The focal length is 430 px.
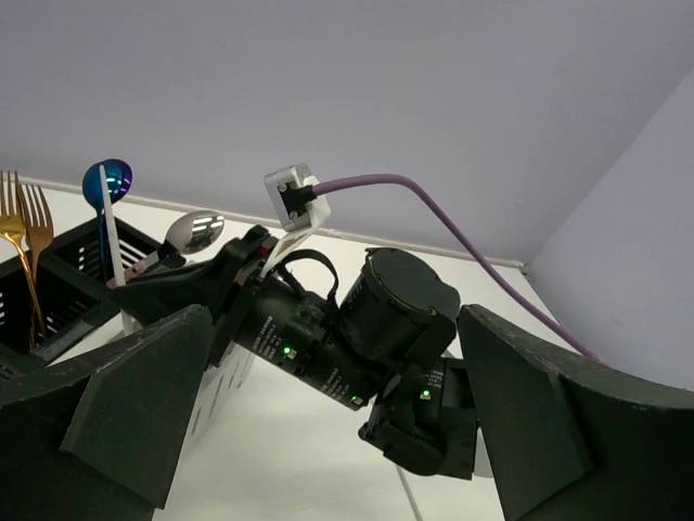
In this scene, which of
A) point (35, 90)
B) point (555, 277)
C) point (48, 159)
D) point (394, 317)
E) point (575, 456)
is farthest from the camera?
point (555, 277)

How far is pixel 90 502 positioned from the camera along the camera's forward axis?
81mm

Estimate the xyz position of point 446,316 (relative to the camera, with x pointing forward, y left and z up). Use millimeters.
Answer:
(264, -60, -31)

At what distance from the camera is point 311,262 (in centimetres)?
76.2

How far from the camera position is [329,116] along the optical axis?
71.8cm

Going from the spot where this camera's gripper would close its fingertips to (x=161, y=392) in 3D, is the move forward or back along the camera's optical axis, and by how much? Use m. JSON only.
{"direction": "back", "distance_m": 0.040}

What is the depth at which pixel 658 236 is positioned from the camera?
835mm

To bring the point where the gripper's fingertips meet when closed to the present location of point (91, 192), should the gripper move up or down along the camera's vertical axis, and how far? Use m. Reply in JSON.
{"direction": "up", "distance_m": 0.093}

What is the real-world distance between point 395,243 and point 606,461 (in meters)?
0.875

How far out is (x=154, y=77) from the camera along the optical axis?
61.6cm

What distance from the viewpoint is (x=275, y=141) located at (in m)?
0.727

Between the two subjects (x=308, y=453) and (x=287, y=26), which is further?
(x=287, y=26)

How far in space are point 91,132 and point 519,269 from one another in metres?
0.969

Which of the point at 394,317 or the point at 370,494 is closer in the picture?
the point at 394,317

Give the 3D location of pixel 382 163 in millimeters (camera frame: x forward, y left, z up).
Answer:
(805, -61, 196)

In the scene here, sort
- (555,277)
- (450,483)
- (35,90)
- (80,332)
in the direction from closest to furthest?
1. (80,332)
2. (450,483)
3. (35,90)
4. (555,277)

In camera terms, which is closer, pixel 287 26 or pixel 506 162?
pixel 287 26

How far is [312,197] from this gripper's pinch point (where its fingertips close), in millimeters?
142

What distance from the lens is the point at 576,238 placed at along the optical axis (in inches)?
39.42

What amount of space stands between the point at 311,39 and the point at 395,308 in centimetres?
52.6

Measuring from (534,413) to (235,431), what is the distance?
0.450 m

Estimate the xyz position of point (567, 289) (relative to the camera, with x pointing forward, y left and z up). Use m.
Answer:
(1.008, -0.520, -0.054)

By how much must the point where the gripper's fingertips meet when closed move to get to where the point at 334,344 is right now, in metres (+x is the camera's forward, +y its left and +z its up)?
(0.151, 0.005, -0.039)

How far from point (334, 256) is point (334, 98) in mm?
279

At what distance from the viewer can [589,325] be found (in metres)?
0.945

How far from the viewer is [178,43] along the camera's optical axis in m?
0.593

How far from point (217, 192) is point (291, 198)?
540 mm
